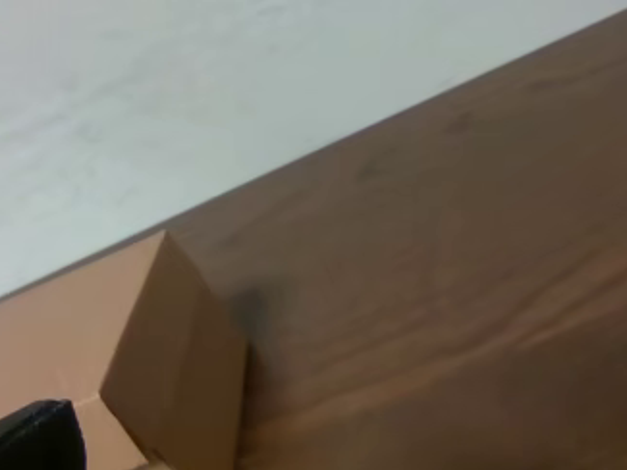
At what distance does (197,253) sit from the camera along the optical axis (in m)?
0.570

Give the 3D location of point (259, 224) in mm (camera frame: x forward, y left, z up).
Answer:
(561, 46, 10)

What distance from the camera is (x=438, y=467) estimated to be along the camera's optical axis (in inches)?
11.15

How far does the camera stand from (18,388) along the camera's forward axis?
0.301 m

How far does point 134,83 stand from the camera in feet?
1.916

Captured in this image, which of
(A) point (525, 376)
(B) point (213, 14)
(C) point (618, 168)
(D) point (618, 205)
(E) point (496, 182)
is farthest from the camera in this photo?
(B) point (213, 14)

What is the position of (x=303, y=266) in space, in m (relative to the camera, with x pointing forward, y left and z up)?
(0.472, 0.006, -0.024)

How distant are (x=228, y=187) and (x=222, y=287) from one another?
169 millimetres

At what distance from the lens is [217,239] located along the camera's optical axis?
0.575 m

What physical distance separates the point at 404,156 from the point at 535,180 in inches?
5.49

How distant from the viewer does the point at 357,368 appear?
0.360 m

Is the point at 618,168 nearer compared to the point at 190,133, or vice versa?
the point at 618,168

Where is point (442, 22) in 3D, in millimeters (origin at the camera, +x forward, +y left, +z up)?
(567, -121, 198)

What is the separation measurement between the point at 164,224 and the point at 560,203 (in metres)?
0.409

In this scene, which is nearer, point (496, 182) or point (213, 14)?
point (496, 182)

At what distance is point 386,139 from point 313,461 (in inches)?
13.19

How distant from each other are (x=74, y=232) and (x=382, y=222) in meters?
0.353

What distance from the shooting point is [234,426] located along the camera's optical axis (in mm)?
366

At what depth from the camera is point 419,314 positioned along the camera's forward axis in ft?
1.214

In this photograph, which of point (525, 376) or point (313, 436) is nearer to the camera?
point (525, 376)

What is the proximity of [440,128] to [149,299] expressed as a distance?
1.043 ft

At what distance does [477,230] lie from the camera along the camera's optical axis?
40.9 centimetres

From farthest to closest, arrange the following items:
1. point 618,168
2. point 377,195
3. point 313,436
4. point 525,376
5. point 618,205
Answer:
point 377,195
point 618,168
point 618,205
point 313,436
point 525,376
